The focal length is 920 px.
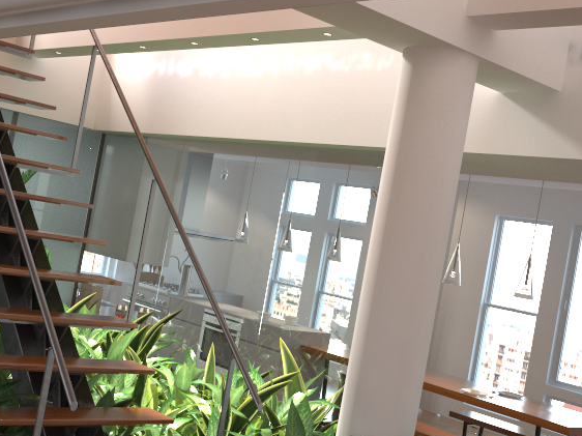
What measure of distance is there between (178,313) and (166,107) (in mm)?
1545

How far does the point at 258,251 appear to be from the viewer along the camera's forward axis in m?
5.92

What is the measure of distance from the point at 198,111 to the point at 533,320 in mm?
4969

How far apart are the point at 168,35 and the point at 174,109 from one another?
1.27 meters

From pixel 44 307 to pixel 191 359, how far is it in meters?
2.72

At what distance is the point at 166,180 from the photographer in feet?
22.4

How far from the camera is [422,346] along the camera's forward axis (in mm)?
3790

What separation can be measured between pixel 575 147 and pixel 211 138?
286 cm

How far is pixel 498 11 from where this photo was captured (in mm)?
3605

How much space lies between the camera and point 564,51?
422cm

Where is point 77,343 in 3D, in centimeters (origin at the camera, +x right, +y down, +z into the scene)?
(-120, 71, 520)

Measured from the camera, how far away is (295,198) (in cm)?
572

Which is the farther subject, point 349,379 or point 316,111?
point 316,111

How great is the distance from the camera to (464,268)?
1038 cm

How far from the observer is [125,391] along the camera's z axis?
4718 millimetres

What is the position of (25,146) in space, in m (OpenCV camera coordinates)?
(-2.06, -0.55, 7.19)

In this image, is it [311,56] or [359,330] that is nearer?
[359,330]

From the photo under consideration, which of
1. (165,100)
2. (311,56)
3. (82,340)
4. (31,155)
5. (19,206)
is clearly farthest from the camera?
(31,155)

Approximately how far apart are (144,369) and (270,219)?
2.04 meters

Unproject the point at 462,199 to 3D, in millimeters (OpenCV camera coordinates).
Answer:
(1975, -214, 10541)

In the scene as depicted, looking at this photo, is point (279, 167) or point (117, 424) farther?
point (279, 167)

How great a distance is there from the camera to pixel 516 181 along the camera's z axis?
8.14 m

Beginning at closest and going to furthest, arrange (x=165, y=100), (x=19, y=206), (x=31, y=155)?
(x=19, y=206) → (x=165, y=100) → (x=31, y=155)
